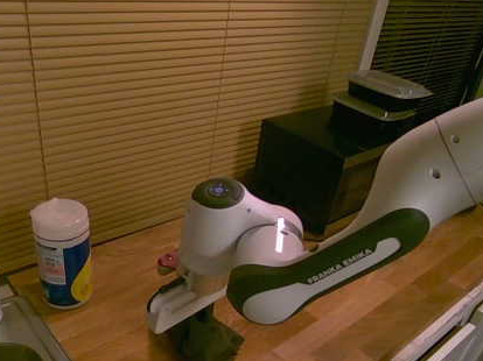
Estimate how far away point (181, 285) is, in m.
0.726
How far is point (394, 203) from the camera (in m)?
0.513
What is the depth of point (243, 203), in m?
0.619
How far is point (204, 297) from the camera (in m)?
0.771
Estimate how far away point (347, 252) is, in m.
0.532
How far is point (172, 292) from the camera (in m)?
0.721
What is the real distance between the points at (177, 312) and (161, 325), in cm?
3.3
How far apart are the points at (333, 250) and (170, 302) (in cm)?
27.4
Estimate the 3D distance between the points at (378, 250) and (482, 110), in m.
0.180
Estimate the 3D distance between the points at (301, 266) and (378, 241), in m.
0.091
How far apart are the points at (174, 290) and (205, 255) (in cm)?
9.6
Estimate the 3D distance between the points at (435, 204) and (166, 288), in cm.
38.0
